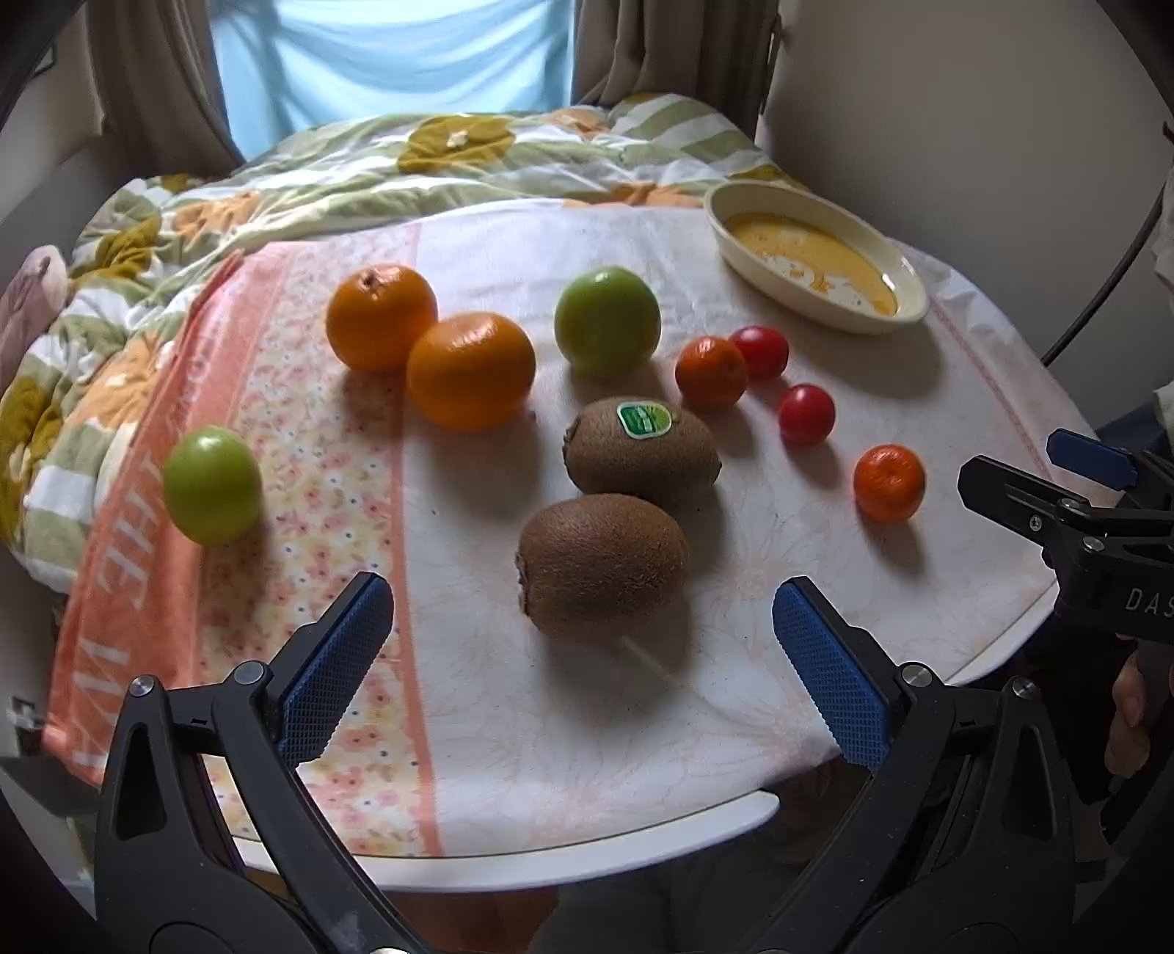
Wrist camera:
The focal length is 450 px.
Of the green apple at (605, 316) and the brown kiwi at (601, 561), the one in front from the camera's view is the brown kiwi.
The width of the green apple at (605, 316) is two inches.
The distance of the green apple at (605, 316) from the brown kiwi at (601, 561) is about five inches.
